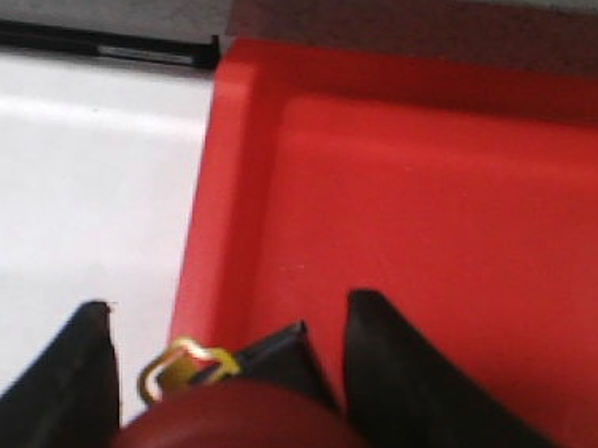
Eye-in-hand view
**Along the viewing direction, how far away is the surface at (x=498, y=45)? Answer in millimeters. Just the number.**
231

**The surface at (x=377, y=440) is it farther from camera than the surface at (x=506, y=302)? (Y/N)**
N

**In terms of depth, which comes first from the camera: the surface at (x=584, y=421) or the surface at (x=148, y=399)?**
surface at (x=148, y=399)

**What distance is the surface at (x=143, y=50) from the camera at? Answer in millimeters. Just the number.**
303

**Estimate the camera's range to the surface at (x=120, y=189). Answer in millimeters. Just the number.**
286

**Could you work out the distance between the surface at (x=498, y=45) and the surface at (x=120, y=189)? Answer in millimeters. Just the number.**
141

